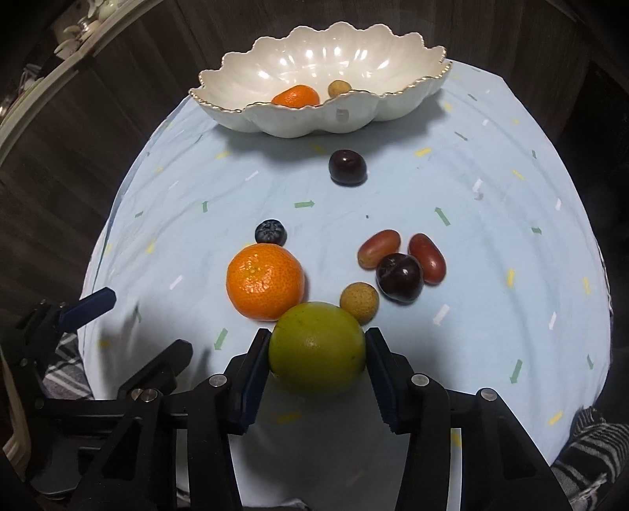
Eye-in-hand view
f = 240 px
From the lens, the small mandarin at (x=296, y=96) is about 7in away.
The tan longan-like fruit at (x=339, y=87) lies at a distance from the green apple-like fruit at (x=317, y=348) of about 9in.
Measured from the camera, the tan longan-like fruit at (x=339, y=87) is 8in away.
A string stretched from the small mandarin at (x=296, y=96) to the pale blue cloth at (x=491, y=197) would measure 7in.
